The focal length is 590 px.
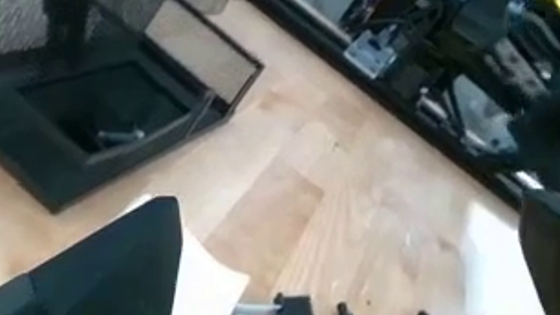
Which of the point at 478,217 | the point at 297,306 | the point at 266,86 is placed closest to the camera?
the point at 297,306

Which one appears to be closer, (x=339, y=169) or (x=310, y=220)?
(x=310, y=220)

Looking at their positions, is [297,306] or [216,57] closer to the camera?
[297,306]

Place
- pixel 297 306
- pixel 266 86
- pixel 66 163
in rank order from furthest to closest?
1. pixel 266 86
2. pixel 297 306
3. pixel 66 163

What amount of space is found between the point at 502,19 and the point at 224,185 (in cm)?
42.8

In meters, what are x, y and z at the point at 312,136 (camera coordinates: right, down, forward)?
(0.029, -0.020, 0.536)

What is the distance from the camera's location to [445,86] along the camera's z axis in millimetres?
738

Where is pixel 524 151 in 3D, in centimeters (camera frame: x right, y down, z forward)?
(16.7, -0.5, 40.2)

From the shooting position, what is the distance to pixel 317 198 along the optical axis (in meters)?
0.456

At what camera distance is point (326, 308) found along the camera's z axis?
0.365m

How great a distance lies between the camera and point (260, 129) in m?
0.486

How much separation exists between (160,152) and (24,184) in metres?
0.093

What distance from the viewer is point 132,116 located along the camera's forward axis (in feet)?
1.194

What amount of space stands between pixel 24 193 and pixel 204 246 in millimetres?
100

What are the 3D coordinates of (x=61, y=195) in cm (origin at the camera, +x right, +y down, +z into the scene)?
(-10.6, 1.8, 29.3)

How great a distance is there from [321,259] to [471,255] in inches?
8.16

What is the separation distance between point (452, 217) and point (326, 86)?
0.634 ft

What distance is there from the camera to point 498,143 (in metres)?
0.751

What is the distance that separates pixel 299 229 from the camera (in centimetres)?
41.0

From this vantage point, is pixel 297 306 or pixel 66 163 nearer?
pixel 66 163

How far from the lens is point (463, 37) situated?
0.667 metres

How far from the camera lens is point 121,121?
35.8 centimetres

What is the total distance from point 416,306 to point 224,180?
0.532 feet
